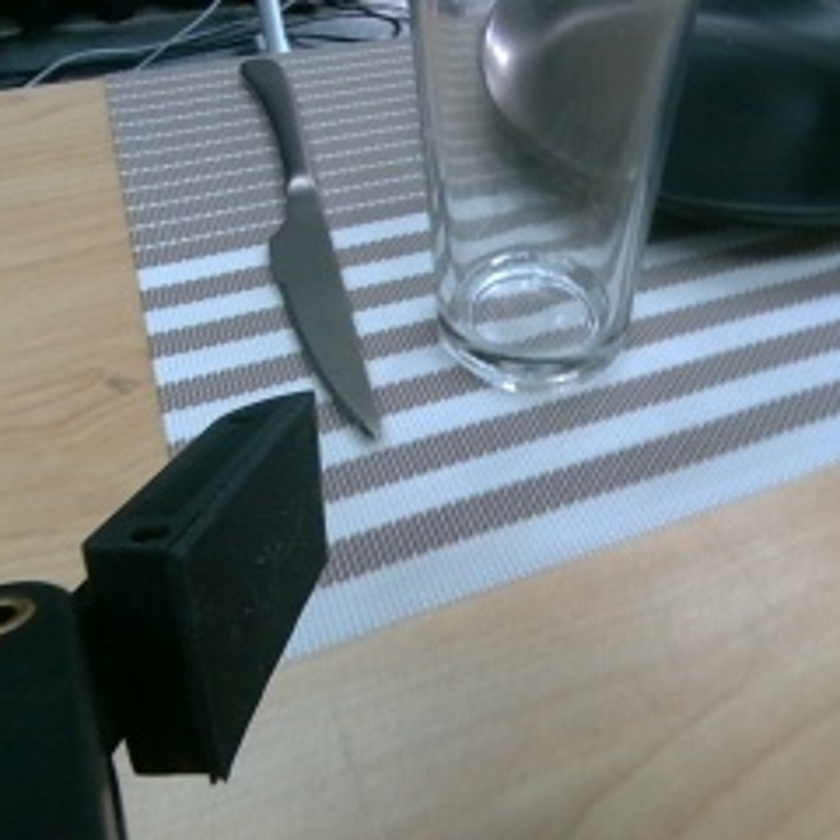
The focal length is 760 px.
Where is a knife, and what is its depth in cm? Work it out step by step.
Position in the image: (299, 246)
Edge pixels: (271, 259), (332, 242)
Size in pixels = sqrt((332 - 271)**2 + (259 - 242)**2) = 63 px
Actual size ~ 2.0 cm
Distance from the camera = focal length * actual size / size in pixels = 760 * 2.0 / 63 = 24.1 cm
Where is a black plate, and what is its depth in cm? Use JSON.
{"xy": [838, 120], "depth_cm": 31.6}
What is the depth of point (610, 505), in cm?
19.4
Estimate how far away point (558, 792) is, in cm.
14.8
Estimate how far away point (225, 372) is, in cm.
22.0
